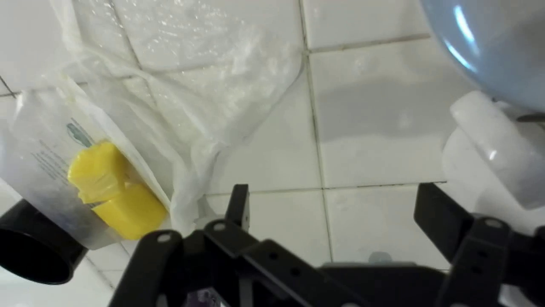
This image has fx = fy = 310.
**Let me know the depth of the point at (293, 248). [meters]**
0.310

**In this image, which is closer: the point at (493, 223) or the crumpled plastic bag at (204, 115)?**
point at (493, 223)

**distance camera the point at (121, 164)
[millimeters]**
252

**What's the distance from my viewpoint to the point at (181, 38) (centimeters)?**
19.7

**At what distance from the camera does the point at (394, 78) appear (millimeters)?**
195

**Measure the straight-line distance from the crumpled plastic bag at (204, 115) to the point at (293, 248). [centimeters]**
16.6

